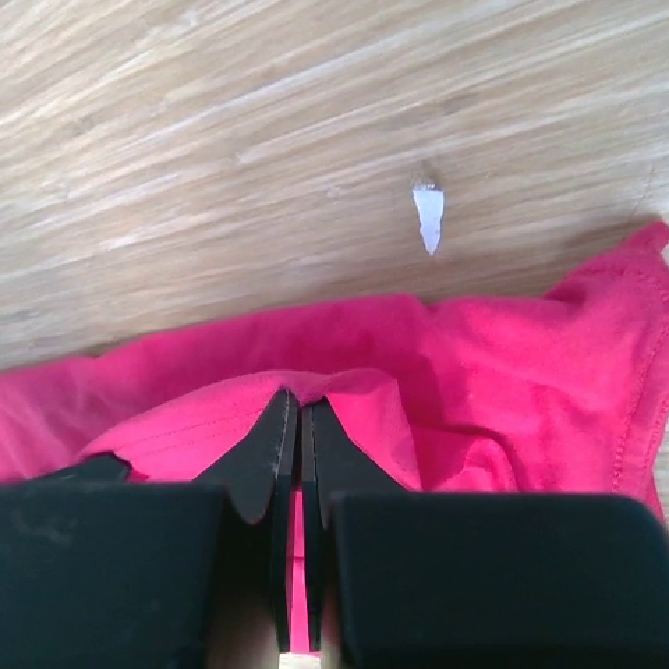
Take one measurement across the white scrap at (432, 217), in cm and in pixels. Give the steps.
True size: about 2.1 cm
Edge pixels: (426, 184), (438, 245)
Size in pixels = sqrt((438 - 426)^2 + (245 - 184)^2) = 62 px
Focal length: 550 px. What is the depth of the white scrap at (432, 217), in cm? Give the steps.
Distance = focal length * true size / size in pixels = 550 * 2.1 / 62 = 18.6 cm
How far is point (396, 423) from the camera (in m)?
0.178
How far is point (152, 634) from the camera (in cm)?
3.0
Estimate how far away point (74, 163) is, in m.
0.239
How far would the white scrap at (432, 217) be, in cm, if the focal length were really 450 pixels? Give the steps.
Distance = focal length * true size / size in pixels = 450 * 2.1 / 62 = 15.2 cm
